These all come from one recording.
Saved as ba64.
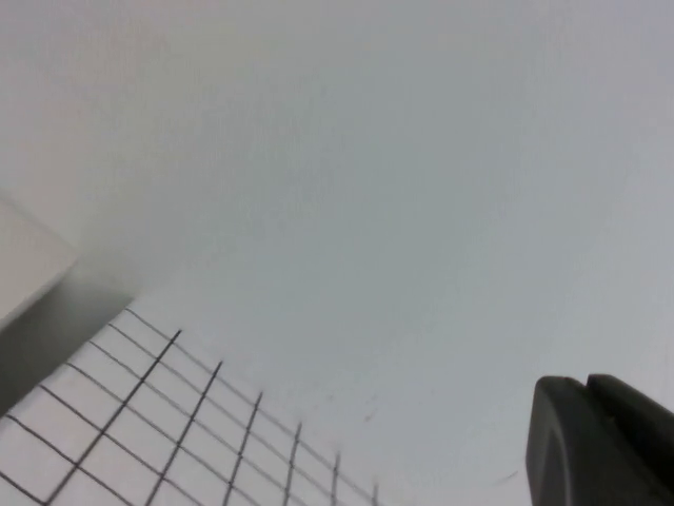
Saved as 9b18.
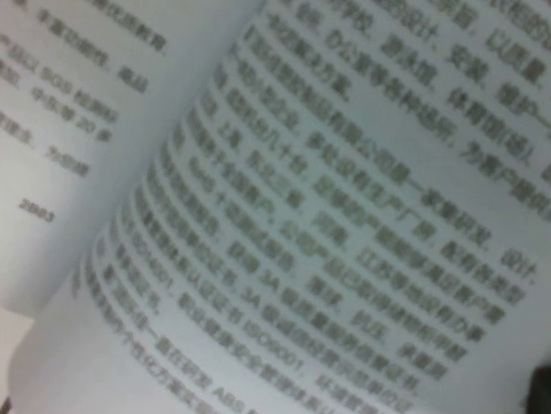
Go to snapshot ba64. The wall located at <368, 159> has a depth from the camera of 568 mm.
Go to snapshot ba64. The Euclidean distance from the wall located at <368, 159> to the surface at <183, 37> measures 193 mm.
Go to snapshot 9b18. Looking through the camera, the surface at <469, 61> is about 113 mm away.
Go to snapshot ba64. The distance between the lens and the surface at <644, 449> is 88 mm.
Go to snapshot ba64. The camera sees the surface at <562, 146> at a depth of 535 mm.
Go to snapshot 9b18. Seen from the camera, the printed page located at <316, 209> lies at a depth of 117 mm.
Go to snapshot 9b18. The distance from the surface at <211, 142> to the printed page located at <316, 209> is 25 mm.
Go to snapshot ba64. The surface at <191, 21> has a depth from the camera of 557 mm.
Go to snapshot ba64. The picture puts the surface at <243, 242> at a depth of 605 mm.
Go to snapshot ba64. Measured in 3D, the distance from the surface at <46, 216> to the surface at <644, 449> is 614 mm.
